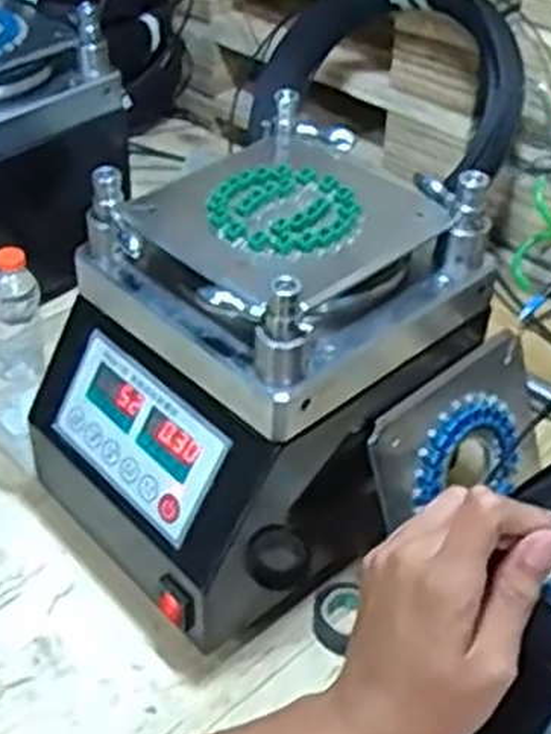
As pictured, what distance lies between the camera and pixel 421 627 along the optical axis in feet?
1.434

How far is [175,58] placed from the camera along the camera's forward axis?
1.258 metres

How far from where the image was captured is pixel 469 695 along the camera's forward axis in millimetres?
436

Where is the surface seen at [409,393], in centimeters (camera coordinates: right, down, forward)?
(9.0, 1.8, 67.4)

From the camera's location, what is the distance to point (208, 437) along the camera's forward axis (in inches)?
24.48

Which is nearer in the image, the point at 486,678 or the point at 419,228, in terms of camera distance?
the point at 486,678

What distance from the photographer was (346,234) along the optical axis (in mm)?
634

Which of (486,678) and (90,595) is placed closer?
(486,678)

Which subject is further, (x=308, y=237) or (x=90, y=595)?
(x=90, y=595)

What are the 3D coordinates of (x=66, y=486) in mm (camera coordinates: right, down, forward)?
(-183, 103, 803)

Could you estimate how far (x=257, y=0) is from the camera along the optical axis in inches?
54.00

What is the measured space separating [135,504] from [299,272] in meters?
0.199

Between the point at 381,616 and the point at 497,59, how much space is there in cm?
70.7

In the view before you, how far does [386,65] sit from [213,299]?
0.734 metres

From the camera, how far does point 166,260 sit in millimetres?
651

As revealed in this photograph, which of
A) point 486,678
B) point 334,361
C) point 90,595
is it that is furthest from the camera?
point 90,595

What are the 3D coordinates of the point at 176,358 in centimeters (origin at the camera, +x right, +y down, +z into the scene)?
(-6.6, -0.6, 61.8)

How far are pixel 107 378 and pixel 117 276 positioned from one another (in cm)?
7.5

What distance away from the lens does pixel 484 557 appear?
0.427 m

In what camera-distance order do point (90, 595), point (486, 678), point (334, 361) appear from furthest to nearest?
1. point (90, 595)
2. point (334, 361)
3. point (486, 678)

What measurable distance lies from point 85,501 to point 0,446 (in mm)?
110

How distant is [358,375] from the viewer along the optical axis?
2.024 ft

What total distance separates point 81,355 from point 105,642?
21.5 cm
